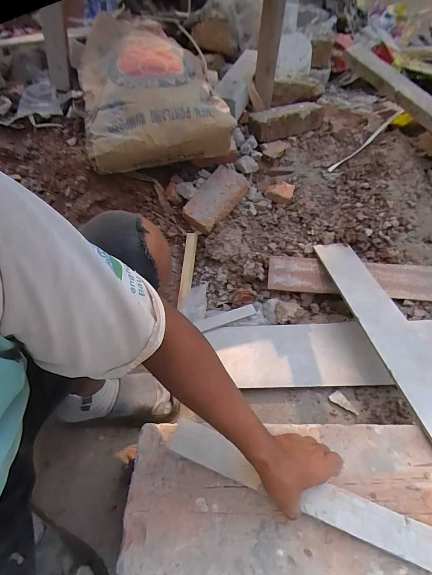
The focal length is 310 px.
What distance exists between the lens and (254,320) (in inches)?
30.77

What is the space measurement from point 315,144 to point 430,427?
2.594 feet

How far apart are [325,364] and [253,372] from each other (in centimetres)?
15.9

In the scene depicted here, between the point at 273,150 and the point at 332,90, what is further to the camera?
the point at 332,90

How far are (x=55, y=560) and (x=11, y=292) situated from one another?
51.1cm

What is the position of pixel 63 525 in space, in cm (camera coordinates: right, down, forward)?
(-26.9, 42.0, 54.9)

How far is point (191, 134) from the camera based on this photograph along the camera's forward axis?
0.77 m

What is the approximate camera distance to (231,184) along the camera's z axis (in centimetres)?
88.8

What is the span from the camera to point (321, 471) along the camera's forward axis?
39.4 cm

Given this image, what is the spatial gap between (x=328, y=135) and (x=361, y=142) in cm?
10.7

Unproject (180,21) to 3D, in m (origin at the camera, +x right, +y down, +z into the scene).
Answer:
(-0.163, -1.229, 1.433)

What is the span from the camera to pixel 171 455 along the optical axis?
0.51 metres

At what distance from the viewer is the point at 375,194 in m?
0.90

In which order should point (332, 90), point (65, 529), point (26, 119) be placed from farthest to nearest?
1. point (332, 90)
2. point (26, 119)
3. point (65, 529)

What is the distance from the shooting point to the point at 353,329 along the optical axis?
0.73 m

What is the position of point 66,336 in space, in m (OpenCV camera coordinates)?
(-0.117, 0.038, 0.243)

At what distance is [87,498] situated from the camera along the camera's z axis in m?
0.57

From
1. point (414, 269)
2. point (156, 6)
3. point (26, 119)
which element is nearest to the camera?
point (414, 269)

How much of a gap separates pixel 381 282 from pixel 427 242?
0.633 ft

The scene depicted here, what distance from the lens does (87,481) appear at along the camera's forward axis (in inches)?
23.30

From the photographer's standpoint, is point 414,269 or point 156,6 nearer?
point 414,269

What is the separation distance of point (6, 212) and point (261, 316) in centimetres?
67.8

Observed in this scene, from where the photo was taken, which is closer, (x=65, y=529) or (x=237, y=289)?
(x=65, y=529)
